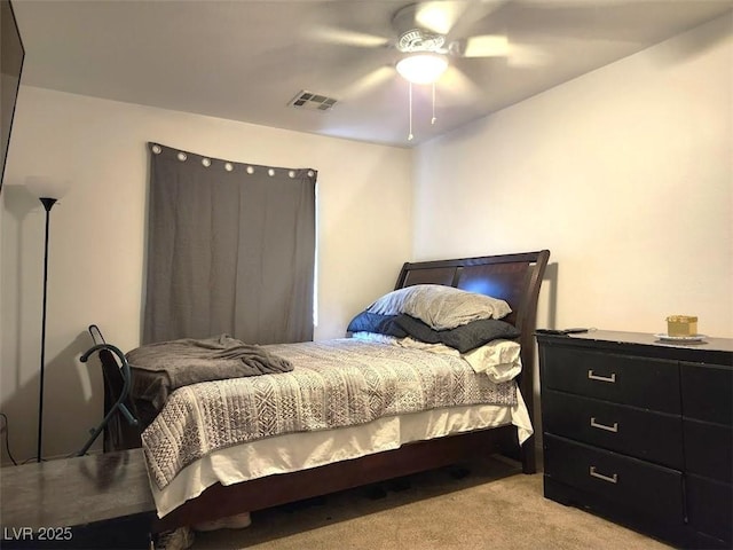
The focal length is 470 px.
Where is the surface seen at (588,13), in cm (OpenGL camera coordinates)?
(103, 122, -220)

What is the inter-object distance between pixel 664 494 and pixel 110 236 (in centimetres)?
336

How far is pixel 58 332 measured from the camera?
2.97 metres

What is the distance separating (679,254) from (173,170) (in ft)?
10.3

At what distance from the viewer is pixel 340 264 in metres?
3.99

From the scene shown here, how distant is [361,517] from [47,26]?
2.80m

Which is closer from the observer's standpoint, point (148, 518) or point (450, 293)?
point (148, 518)

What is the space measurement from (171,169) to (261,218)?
71 centimetres

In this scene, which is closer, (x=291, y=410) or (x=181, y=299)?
(x=291, y=410)

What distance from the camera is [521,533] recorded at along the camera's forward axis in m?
2.07

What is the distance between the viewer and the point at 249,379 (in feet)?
6.81

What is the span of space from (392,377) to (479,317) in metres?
0.76

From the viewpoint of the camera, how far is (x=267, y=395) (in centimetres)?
202

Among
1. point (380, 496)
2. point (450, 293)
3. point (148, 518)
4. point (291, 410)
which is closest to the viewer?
point (148, 518)

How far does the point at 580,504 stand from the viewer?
2293 mm

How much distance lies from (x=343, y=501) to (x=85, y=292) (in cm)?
209

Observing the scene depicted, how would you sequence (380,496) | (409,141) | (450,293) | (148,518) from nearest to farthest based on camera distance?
1. (148,518)
2. (380,496)
3. (450,293)
4. (409,141)

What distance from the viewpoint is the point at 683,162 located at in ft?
7.78

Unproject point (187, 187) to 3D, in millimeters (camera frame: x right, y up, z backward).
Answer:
(-1268, 620, -3330)

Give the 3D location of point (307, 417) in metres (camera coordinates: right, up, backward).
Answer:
(-0.26, -0.63, -2.08)

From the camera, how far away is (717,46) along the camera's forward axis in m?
2.24

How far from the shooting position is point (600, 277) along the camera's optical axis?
274 centimetres

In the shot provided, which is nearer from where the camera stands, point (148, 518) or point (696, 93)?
point (148, 518)
